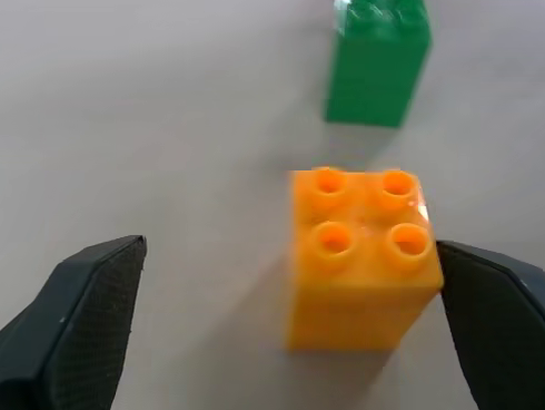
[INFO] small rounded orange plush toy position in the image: Small rounded orange plush toy not visible
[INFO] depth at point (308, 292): 98 mm
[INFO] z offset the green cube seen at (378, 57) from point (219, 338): 34 mm
